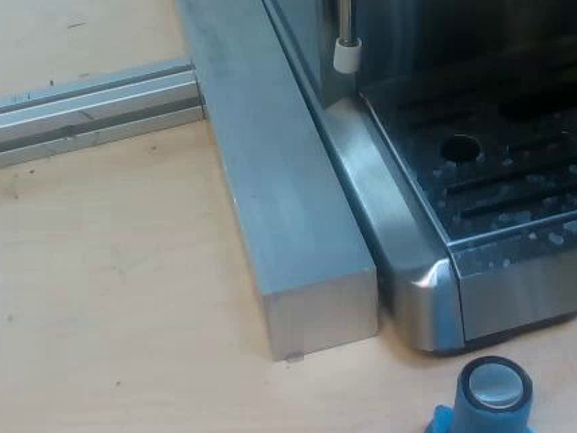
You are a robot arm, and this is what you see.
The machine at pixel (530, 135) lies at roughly 38.6 cm from the camera.
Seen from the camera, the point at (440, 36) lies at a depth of 40.9 cm.
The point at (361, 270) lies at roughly 34.9 cm from the camera.
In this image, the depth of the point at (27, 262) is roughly 43.5 cm.
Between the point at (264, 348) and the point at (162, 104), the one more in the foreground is the point at (264, 348).
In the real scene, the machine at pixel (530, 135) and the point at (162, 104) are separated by 22.0 cm, point to point.
